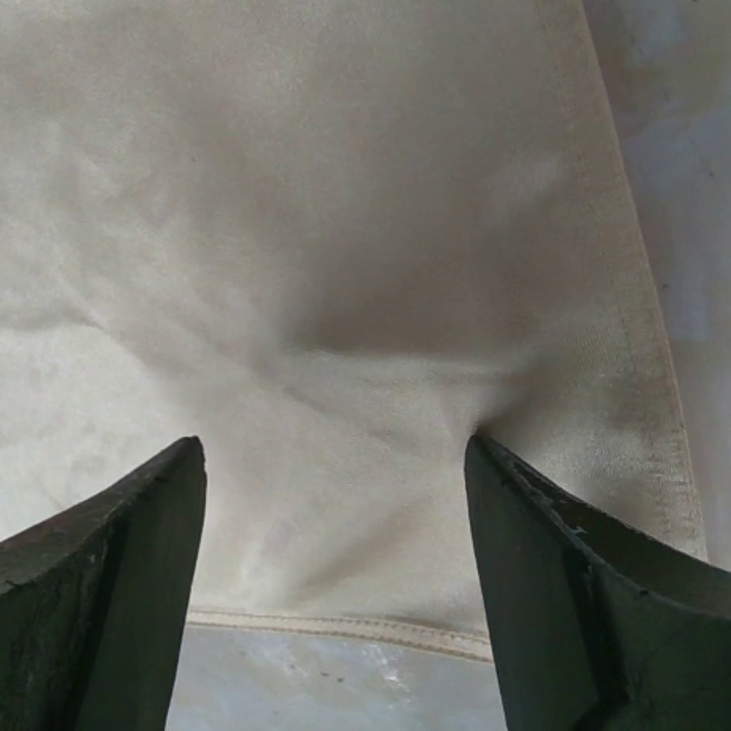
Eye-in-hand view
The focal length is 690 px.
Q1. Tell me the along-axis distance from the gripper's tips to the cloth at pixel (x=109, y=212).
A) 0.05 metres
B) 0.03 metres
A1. A

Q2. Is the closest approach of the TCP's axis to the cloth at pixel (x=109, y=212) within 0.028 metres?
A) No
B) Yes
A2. A

